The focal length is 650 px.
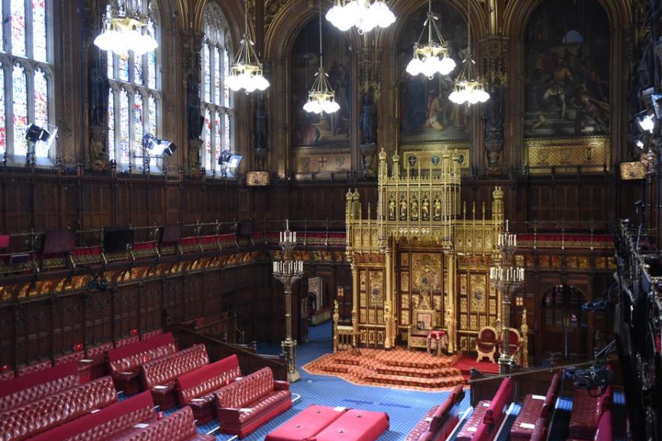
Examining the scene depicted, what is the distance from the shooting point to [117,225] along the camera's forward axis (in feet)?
60.2

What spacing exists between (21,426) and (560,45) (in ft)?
63.6

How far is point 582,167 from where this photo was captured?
2193cm

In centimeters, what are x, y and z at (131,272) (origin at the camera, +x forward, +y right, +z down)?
(1786, -547, 141)

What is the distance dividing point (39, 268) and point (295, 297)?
35.6 ft

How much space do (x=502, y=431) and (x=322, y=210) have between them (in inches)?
487

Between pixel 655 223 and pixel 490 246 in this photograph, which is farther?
pixel 490 246

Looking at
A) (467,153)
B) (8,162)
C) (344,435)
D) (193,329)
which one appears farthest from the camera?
(467,153)

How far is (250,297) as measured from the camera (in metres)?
23.9

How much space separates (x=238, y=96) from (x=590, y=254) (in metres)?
13.6

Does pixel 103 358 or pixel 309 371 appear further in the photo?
pixel 309 371

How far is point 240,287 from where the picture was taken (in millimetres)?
23185

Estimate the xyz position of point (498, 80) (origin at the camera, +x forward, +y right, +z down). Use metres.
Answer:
(22.28, 5.70, -4.75)

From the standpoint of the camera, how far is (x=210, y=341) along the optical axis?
18.8 m

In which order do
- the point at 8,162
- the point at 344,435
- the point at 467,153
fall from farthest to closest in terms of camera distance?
the point at 467,153 > the point at 8,162 > the point at 344,435

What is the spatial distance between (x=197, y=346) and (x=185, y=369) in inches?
43.2

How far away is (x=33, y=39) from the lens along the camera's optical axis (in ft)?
54.2

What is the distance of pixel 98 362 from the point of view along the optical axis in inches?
638

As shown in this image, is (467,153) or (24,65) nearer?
(24,65)

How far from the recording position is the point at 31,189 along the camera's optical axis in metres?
15.7

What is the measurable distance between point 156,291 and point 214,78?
8.63 metres

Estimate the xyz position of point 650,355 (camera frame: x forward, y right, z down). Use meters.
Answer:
(7.55, 3.66, 1.55)

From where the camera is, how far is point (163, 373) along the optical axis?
1646cm
